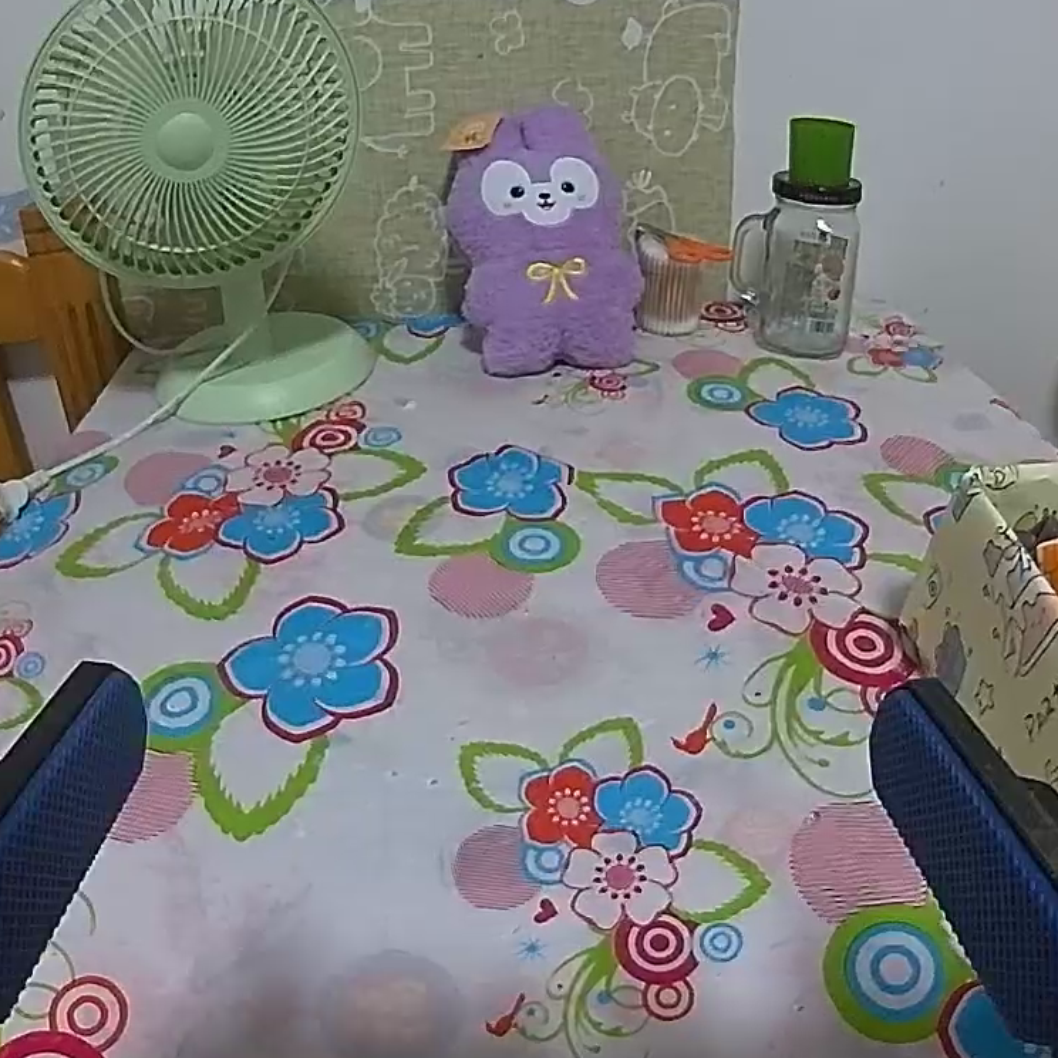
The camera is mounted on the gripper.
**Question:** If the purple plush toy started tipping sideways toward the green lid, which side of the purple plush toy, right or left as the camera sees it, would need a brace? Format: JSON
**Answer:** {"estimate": "right"}

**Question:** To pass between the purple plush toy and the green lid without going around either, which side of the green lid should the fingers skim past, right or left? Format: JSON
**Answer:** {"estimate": "left"}

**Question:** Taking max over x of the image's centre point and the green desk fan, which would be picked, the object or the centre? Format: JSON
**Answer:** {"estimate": "the centre"}

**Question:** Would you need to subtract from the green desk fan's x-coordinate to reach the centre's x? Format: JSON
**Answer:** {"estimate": "no"}

